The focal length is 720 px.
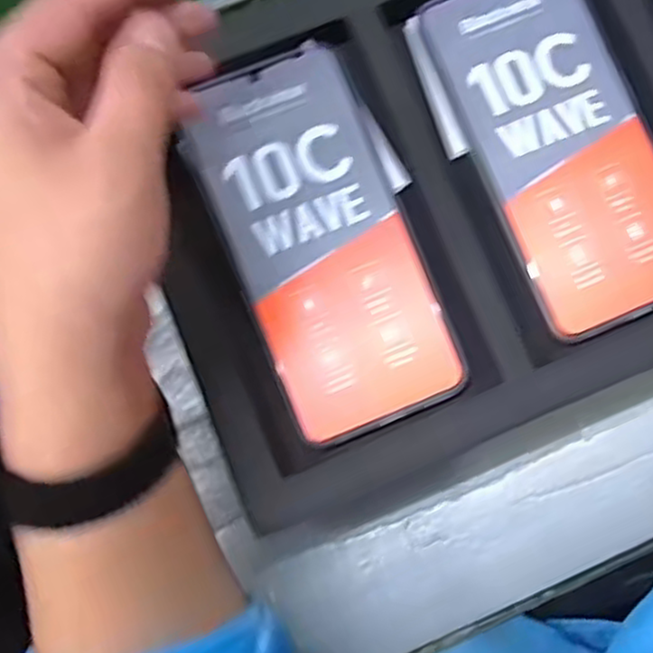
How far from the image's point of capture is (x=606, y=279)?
1.013ft

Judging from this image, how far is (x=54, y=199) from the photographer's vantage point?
22.0cm

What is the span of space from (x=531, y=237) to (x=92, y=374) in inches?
7.50

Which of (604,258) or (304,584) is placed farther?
(304,584)

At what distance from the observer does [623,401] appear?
1.240ft

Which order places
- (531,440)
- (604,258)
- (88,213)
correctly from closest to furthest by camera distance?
(88,213)
(604,258)
(531,440)

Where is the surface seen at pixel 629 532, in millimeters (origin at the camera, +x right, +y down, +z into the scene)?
(172, 116, 375)

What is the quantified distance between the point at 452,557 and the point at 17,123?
0.937 ft

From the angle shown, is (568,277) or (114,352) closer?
(114,352)

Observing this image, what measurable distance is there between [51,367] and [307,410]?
0.119 metres

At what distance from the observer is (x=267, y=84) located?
347mm

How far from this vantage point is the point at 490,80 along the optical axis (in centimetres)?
33.0

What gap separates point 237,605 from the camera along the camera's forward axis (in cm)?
30.7

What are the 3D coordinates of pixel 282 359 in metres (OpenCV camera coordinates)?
(-0.015, 0.015, 0.328)

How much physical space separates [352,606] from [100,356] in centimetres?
23.1

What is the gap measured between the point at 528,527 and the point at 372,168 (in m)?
0.209

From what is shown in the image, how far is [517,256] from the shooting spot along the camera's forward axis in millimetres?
319

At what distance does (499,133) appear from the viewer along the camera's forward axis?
1.070 feet

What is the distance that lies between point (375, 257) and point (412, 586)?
0.184 metres

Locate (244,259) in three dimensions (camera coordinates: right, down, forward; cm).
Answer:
(-3.1, -2.9, 33.5)

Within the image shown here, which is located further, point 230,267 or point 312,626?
point 312,626

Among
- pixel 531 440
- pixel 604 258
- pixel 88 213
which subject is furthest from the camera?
pixel 531 440

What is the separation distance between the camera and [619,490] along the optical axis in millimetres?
377
